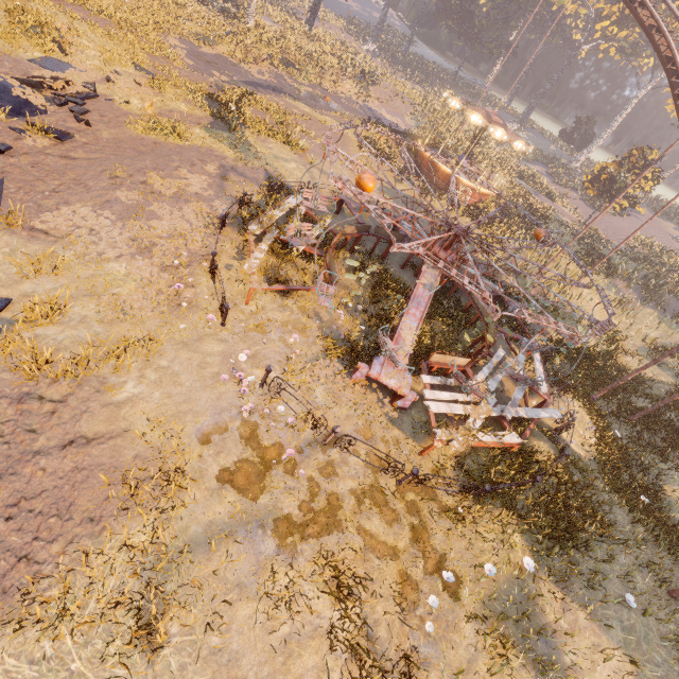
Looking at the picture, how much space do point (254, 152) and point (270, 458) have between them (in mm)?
14916

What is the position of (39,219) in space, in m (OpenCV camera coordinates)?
(-7.79, -3.13, 8.82)

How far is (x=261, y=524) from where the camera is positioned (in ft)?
20.2

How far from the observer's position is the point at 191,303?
339 inches

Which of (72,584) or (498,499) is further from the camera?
(498,499)

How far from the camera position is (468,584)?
6.78 meters

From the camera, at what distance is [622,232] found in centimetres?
3634

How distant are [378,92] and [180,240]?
40887mm

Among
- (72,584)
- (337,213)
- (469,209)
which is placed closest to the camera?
(72,584)

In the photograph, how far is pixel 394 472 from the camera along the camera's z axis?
7699 mm

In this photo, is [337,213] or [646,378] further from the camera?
[646,378]

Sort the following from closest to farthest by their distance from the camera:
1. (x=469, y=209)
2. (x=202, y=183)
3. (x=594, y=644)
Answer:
(x=594, y=644) < (x=202, y=183) < (x=469, y=209)

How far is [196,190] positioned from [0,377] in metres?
8.46

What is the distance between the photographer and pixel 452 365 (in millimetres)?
10633

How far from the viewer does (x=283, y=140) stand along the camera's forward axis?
18609 millimetres

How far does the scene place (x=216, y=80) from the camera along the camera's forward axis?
20.9 meters

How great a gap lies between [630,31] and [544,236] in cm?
6224

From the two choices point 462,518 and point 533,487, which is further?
point 533,487

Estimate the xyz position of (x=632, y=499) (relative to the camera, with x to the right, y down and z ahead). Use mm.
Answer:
(9282, 5052, 10742)

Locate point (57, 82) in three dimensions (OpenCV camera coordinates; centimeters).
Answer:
(-1090, -995, 1313)

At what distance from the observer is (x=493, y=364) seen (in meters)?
11.6

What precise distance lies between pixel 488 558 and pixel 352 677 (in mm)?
3837

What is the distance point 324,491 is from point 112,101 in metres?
17.7
